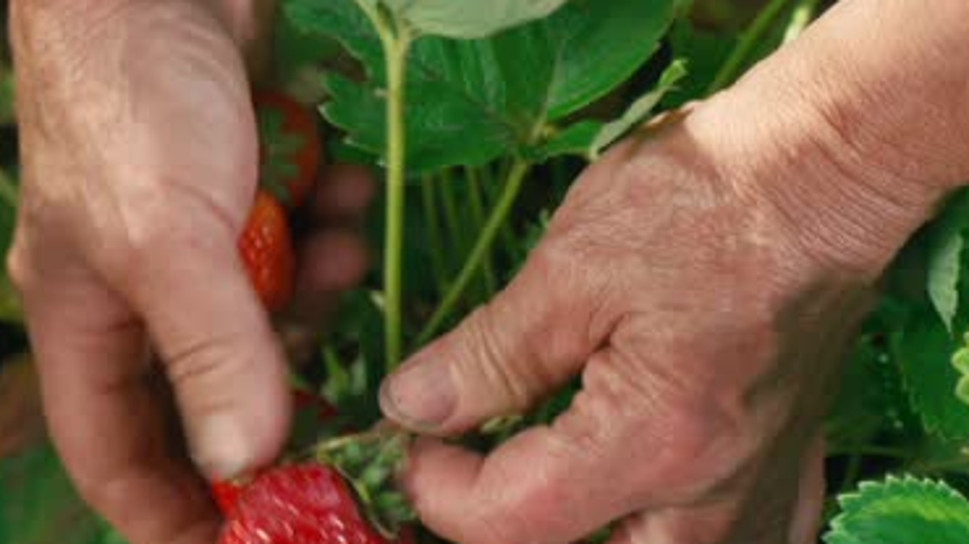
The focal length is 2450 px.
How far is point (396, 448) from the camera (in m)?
0.536
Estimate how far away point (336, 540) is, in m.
0.516
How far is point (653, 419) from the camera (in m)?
0.506
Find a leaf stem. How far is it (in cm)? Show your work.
Pixel: (394, 184)
Opposite edges: (394, 367), (396, 24)
Size in pixels = √((396 - 394)² + (367 - 24)²) = 343 px
True size ≈ 6.8 cm
Depth = focal length · true size / size in pixels = 2450 · 6.8 / 343 = 48.6 cm
